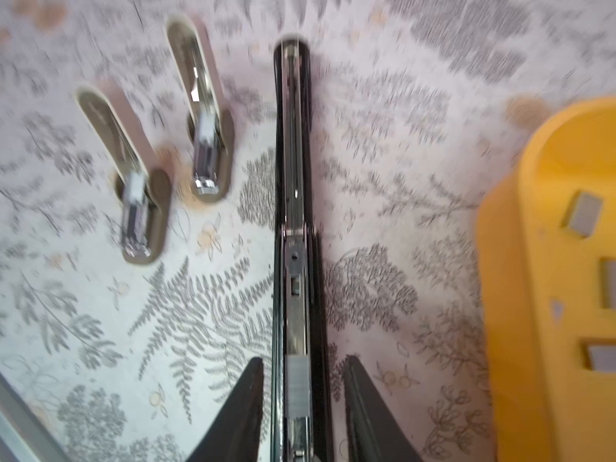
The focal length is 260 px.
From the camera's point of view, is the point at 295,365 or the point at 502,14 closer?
the point at 295,365

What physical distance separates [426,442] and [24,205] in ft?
1.10

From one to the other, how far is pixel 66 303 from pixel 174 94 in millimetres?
177

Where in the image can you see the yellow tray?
(518, 240)

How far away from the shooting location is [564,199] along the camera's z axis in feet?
0.56

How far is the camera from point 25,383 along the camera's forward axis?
0.17 m

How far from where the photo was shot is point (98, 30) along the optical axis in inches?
9.86

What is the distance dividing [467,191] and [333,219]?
95 mm

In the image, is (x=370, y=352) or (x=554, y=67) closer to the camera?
(x=370, y=352)

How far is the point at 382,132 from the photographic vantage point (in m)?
0.20

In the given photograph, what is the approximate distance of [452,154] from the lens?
0.623 ft

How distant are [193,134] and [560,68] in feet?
0.93

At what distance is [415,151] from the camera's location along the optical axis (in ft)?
0.63

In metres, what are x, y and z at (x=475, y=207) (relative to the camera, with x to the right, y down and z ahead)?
(0.115, -0.015, 0.180)

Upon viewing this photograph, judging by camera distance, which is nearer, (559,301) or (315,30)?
(559,301)

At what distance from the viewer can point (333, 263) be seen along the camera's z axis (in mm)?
178

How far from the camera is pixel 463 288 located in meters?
0.17

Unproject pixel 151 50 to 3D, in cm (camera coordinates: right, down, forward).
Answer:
(-14.9, -16.0, 23.9)
